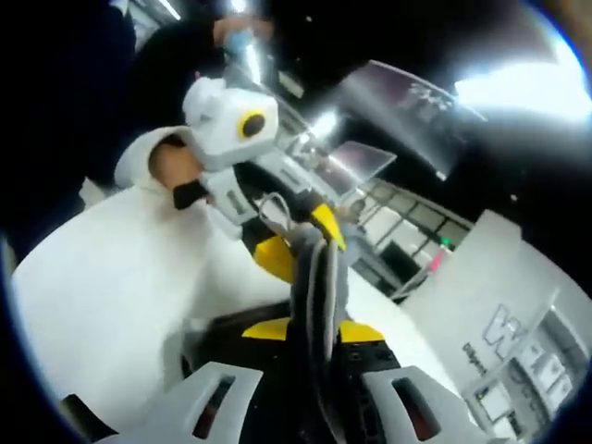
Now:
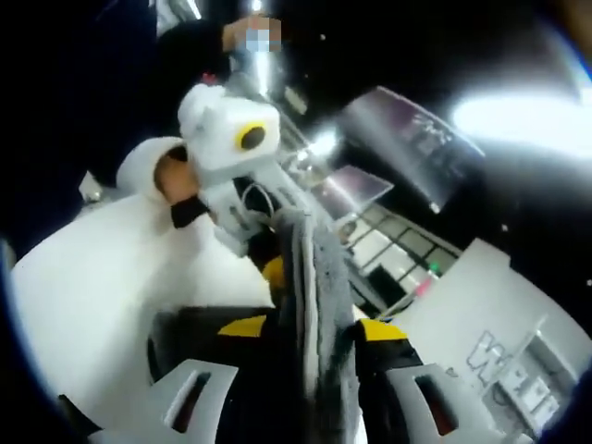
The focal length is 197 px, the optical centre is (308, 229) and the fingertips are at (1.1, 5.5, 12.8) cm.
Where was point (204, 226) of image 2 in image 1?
[207, 209]
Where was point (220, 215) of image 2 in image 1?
[218, 198]
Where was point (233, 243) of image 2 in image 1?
[228, 226]
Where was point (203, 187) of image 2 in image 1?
[206, 171]
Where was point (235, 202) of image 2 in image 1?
[234, 186]
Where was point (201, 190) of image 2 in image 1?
[203, 173]
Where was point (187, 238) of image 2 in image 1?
[192, 221]
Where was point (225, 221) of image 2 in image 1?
[222, 204]
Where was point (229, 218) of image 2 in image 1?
[227, 202]
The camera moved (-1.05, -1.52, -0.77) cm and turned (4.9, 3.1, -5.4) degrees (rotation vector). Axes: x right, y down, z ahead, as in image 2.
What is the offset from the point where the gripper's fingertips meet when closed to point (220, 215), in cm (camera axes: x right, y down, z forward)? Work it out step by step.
Same point in image 1: (218, 198)
Lens distortion: too large to triangulate
Estimated depth ≈ 14.3 cm
Right of the camera ≈ -6.9 cm
Down from the camera ≈ -1.2 cm
From the fingertips = (right, down, depth) − fingertips = (-6.9, -1.2, 14.3) − (1.1, 5.5, 12.8) = (-8.0, -6.7, 1.5) cm
Between the fingers? no
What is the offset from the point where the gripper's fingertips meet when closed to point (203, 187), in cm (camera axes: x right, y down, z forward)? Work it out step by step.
Same point in image 1: (206, 171)
Lens distortion: too large to triangulate
Estimated depth ≈ 14.1 cm
Right of the camera ≈ -8.6 cm
Down from the camera ≈ -3.5 cm
From the fingertips = (right, down, depth) − fingertips = (-8.6, -3.5, 14.1) − (1.1, 5.5, 12.8) = (-9.7, -9.0, 1.3) cm
Between the fingers? no
